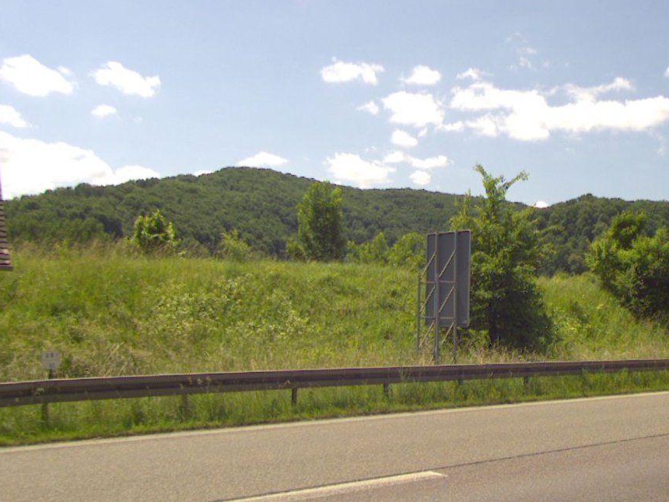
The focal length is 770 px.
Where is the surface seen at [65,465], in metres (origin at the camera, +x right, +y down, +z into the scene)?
(-2.90, 2.24, 8.51)

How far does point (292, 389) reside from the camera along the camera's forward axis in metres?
13.4

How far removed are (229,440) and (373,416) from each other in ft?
11.0

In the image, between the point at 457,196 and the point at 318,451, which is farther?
the point at 457,196

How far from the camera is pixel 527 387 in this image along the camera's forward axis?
53.3ft

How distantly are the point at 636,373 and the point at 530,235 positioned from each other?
6.82 metres

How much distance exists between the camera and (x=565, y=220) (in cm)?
2371

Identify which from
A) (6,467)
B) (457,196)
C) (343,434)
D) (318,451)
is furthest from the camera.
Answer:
(457,196)

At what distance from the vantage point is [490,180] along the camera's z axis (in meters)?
24.0

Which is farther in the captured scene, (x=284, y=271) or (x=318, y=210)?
(x=318, y=210)

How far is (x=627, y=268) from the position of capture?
3058 centimetres

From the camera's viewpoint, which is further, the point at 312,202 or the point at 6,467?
the point at 312,202

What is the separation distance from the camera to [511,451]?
29.3ft

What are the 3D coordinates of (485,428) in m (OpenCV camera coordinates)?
(2.20, 2.48, 10.94)

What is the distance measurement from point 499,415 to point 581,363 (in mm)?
5705

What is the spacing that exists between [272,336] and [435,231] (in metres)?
9.08

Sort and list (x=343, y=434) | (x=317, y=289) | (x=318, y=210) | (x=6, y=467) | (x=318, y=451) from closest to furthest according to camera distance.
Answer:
(x=6, y=467)
(x=318, y=451)
(x=343, y=434)
(x=317, y=289)
(x=318, y=210)

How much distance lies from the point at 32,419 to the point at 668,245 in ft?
87.2

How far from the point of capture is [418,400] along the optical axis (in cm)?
1422

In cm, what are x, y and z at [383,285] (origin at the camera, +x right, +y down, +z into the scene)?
(180, 120, 2776)

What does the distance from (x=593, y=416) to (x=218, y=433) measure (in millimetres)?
6152

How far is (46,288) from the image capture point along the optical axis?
26.9m

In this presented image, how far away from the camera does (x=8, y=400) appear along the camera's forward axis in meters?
10.5
